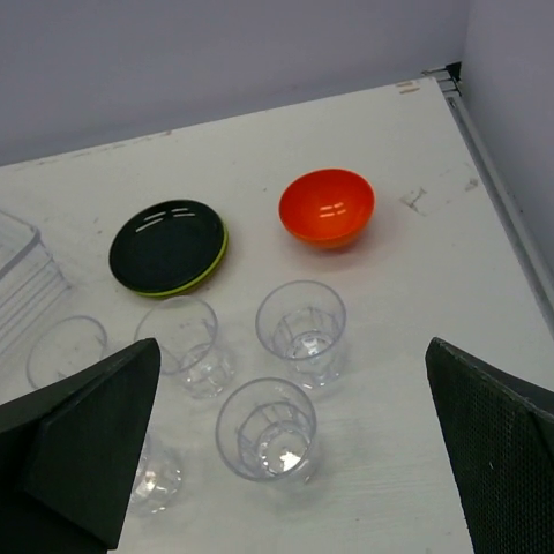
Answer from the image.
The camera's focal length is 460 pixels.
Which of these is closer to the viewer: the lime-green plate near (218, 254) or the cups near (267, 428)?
the cups

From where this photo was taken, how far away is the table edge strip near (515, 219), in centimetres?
Around 55.6 centimetres.

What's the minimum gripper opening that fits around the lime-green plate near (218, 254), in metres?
Something like 0.150 metres.

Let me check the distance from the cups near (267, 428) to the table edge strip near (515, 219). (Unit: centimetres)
Around 38.8 centimetres, point to point.

